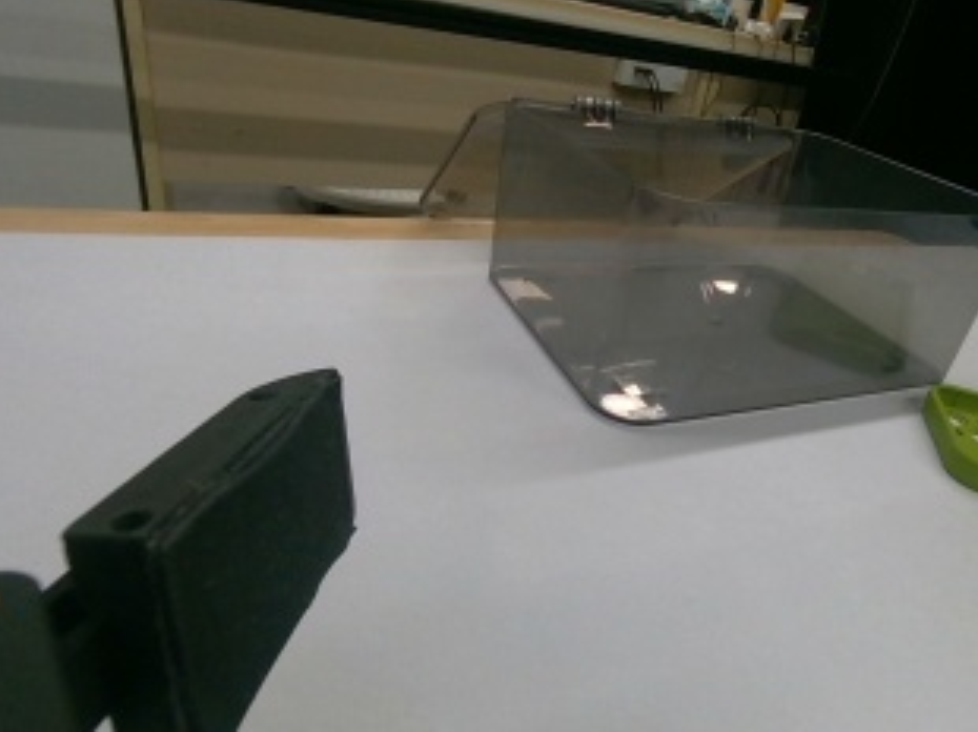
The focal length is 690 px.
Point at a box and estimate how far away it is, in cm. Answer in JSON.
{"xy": [742, 269], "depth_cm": 26.5}
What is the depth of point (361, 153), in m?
1.381
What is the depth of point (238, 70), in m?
1.216
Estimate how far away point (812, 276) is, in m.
0.283
